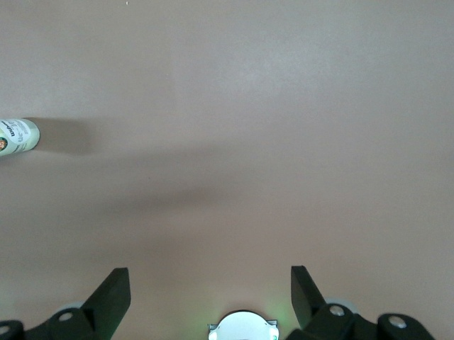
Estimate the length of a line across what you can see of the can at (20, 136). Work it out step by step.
Actual size: about 6.8 cm
Edge pixels: (20, 119), (20, 151)
Size in pixels = 151 - 119 = 32 px
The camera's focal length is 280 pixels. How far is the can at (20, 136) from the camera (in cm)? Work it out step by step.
Distance from the camera = focal length * actual size / size in pixels = 280 * 6.8 / 32 = 59.5 cm
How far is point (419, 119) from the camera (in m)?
0.60
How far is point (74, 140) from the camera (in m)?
0.62
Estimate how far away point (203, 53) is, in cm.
57.5
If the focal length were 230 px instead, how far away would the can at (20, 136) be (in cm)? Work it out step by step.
Distance from the camera = focal length * actual size / size in pixels = 230 * 6.8 / 32 = 48.9 cm
